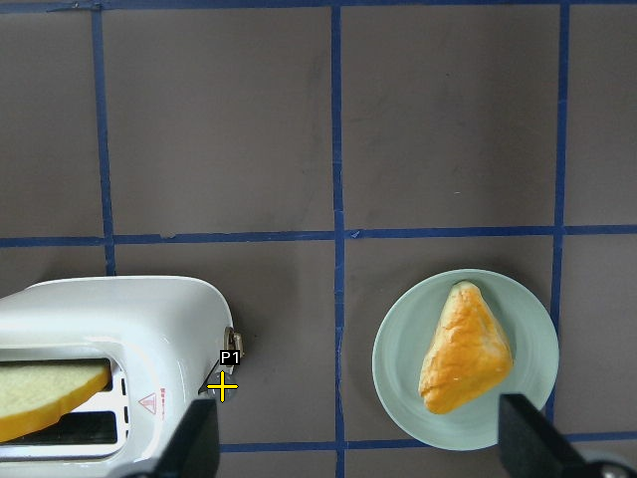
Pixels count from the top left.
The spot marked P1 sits 23 cm from the gripper's fingertips.
